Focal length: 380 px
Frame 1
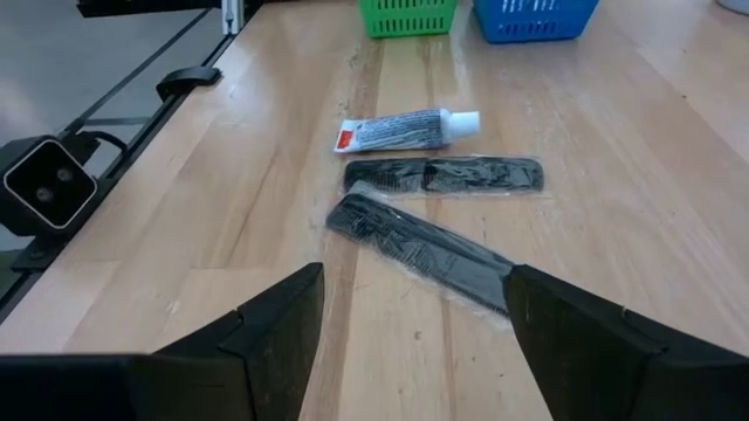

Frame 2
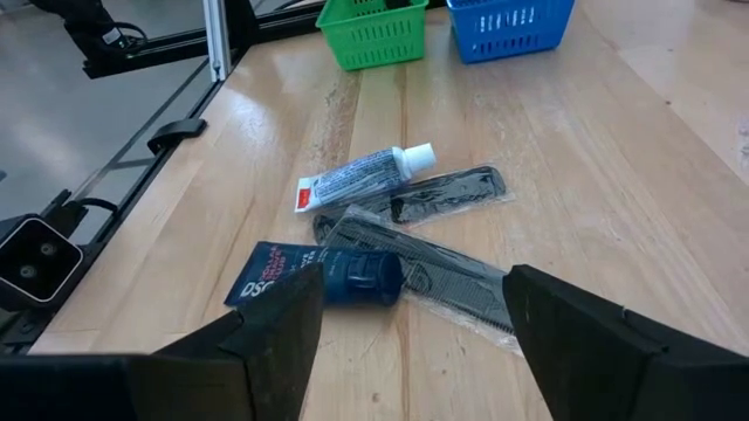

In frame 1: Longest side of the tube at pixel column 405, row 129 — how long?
That's around 0.101 m.
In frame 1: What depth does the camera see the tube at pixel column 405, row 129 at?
Roughly 0.253 m.
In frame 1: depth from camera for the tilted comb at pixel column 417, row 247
Maybe 0.206 m.
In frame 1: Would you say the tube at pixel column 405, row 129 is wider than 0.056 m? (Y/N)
N
